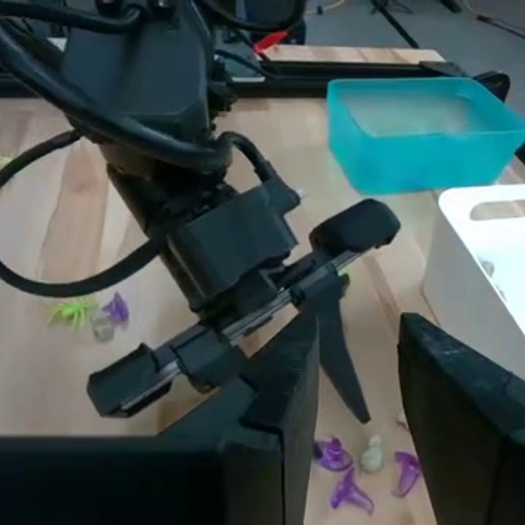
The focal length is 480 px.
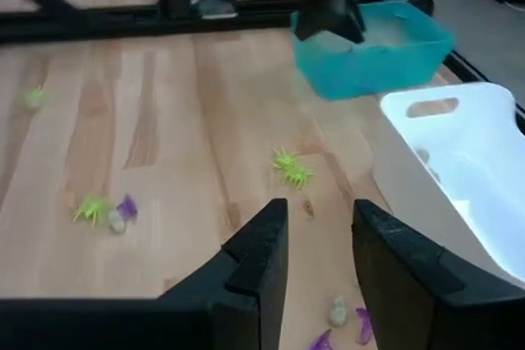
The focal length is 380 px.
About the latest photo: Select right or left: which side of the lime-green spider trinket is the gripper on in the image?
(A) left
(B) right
B
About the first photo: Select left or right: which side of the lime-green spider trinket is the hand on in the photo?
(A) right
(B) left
A
